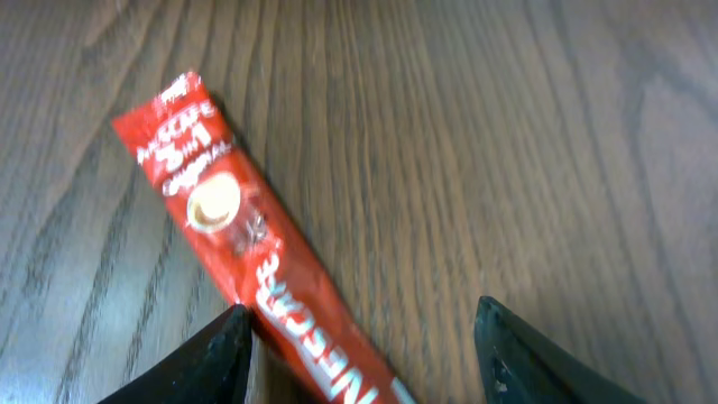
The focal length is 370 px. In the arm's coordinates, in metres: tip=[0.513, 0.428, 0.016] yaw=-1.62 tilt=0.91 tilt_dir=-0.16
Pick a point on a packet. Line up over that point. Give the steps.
Packet: at (270, 276)
Spot straight below the gripper: (350, 338)
Error right in the image ≈ -0.024 m
Error up in the image ≈ 0.016 m
Image right, in the arm's axes = (cos(yaw), sin(yaw)) = (cos(-1.62), sin(-1.62)) = (-0.049, -0.999)
Image up, in the arm's axes = (-sin(yaw), cos(yaw)) = (0.999, -0.049)
Move = error right × image right + error up × image up = -0.024 × (-0.049, -0.999) + 0.016 × (0.999, -0.049) = (0.017, 0.023) m
Target = tip + move = (0.513, 0.428) + (0.017, 0.023) = (0.530, 0.451) m
Length of the move = √(0.017² + 0.023²) = 0.029 m
Lined up to begin with (within 0.02 m)? 0.029 ≥ 0.02, so no
